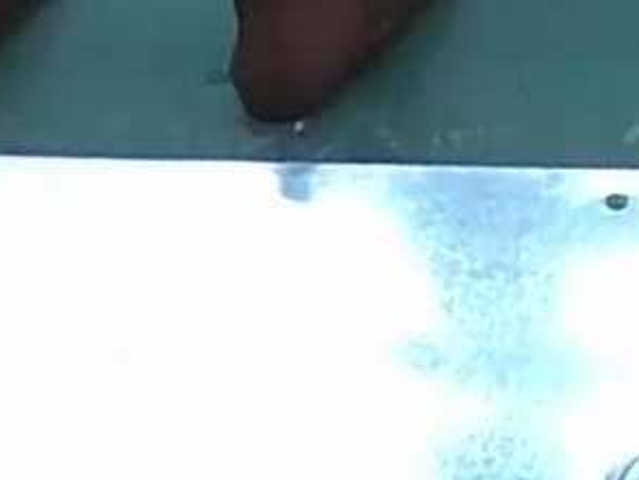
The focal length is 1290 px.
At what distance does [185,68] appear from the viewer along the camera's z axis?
85.6 cm

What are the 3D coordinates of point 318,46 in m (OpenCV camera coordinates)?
(-0.001, -0.111, 0.739)

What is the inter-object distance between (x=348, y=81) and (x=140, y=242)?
6.09 inches

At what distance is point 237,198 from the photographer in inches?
27.96

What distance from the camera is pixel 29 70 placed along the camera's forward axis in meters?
0.86

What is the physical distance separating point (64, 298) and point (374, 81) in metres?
0.22

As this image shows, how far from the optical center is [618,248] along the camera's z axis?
0.62m

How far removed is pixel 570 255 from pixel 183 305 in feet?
0.73

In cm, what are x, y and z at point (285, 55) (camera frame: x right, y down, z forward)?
(-1.9, -10.5, 73.1)

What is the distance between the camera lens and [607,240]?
2.053 feet

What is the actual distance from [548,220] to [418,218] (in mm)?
67

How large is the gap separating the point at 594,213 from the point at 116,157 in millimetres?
264

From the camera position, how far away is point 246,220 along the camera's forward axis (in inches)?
27.94

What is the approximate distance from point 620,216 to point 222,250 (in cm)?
21.9

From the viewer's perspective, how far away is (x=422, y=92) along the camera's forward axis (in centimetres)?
76.8

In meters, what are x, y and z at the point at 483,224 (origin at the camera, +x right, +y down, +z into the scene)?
(0.082, -0.008, 0.647)

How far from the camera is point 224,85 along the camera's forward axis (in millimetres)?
818

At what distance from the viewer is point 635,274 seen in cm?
61.6
